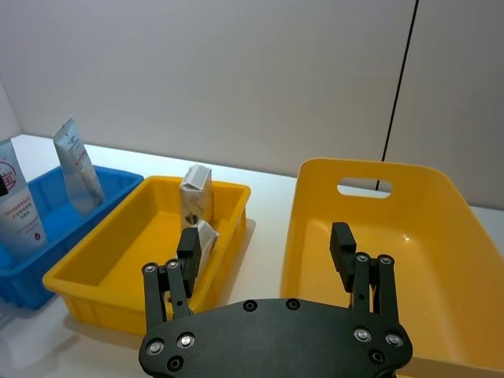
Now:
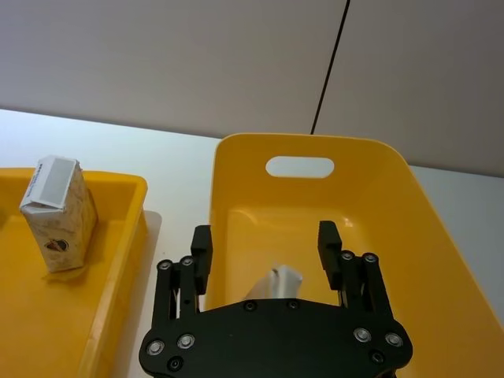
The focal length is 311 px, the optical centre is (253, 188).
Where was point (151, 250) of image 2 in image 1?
[246, 244]
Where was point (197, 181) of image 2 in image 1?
[284, 203]
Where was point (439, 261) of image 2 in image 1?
[477, 247]
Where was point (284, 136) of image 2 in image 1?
[351, 161]
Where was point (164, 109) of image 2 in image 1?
[264, 155]
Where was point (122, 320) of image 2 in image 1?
[225, 276]
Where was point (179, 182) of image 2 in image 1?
[270, 203]
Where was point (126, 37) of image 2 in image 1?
[244, 104]
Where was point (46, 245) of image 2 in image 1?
[186, 217]
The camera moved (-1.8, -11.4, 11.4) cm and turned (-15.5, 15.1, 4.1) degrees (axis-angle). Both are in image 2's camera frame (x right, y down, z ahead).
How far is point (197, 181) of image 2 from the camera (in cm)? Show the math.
In image 1: (284, 203)
Lens distortion: small
Corrected for the turn = (284, 203) rotated by (15.5, -15.1, -4.1) degrees = (199, 118)
Parallax in y = 118 - 181 = -63 px
Pixels from centre = 118 - 188 = -70 px
Depth = (focal length * move down - pixels from centre * move ahead) / parallax = (311 * (-11.4) - (-70) * 11.4) / (-63) = (-3545.4 - (-798)) / (-63) = -2747.4 / (-63) = 43.6 cm
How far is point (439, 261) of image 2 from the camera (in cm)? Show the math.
In image 1: (477, 247)
Lens distortion: small
Corrected for the turn = (477, 247) rotated by (15.5, -15.1, -4.1) degrees = (369, 148)
Parallax in y = 148 - 261 = -113 px
Pixels from centre = 148 - 188 = -40 px
Depth = (focal length * move down - pixels from centre * move ahead) / parallax = (311 * (-11.4) - (-40) * 11.4) / (-113) = (-3545.4 - (-456)) / (-113) = -3089.4 / (-113) = 27.3 cm
